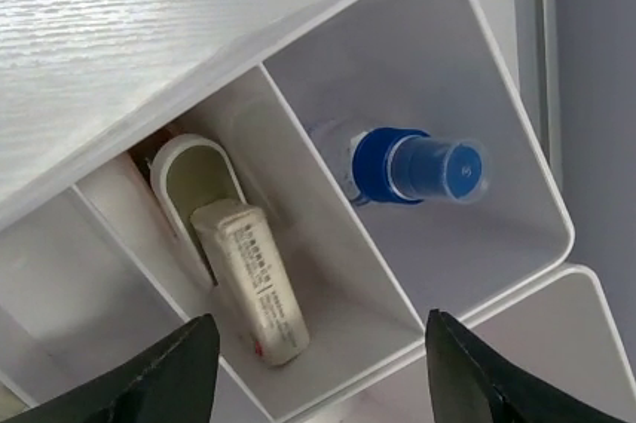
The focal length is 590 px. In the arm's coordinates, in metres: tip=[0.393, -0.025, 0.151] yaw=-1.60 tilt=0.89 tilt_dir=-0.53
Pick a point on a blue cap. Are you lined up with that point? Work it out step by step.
Blue cap: at (400, 165)
Where the gripper would land, going straight down: (252, 296)
Gap right in the picture ~ 0.029 m
Gap up in the picture ~ 0.041 m
Picture right, in the arm's axes = (cos(yaw), sin(yaw)) = (cos(-1.60), sin(-1.60)) = (-0.029, -1.000)
Picture up, in the arm's axes = (-sin(yaw), cos(yaw)) = (1.000, -0.029)
Move = gap right * picture right + gap up * picture up = 0.029 * (-0.029, -1.000) + 0.041 * (1.000, -0.029) = (0.040, -0.030) m
Target = tip + move = (0.393, -0.025) + (0.040, -0.030) = (0.433, -0.055) m
Distance to move = sqrt(0.040**2 + (-0.030)**2) = 0.050 m
Lined up (within 0.02 m)? 0.050 >= 0.02, so no
